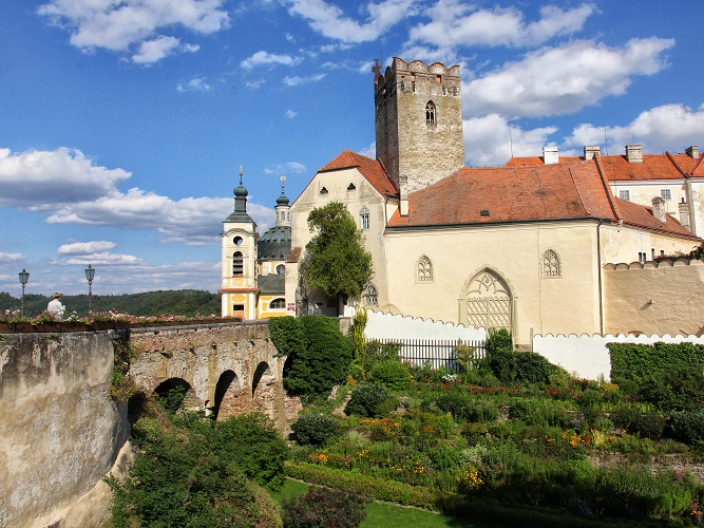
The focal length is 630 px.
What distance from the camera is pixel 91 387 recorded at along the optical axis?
12576 millimetres

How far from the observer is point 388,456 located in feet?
61.4

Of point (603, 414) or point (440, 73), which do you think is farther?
point (440, 73)

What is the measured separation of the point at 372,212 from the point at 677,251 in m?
17.5

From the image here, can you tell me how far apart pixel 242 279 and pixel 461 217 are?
60.3 feet

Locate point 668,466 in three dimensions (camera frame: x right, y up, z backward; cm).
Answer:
(887, -566, -1726)

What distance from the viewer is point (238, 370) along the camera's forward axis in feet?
67.6

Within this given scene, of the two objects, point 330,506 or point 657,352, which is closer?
point 330,506

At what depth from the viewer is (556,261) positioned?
2912 centimetres

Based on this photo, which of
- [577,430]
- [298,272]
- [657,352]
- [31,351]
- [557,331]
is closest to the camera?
[31,351]

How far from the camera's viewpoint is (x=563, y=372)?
79.8ft

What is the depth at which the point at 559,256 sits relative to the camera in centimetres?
2899

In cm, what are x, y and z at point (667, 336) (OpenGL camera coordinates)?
(1201, -275, -2346)

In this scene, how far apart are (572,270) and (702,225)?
24.0 m

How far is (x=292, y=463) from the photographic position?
1951 cm

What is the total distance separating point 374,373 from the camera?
25797 mm

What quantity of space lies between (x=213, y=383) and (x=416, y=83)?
24.2m

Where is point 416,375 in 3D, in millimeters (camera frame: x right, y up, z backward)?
(2704, -4665, -26191)

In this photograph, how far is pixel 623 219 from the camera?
99.3ft

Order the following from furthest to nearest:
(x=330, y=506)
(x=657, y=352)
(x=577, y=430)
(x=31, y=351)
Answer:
(x=657, y=352), (x=577, y=430), (x=330, y=506), (x=31, y=351)

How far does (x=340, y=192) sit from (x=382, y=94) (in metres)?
8.35

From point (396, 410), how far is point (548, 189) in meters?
14.5

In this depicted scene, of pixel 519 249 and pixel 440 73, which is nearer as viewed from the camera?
pixel 519 249
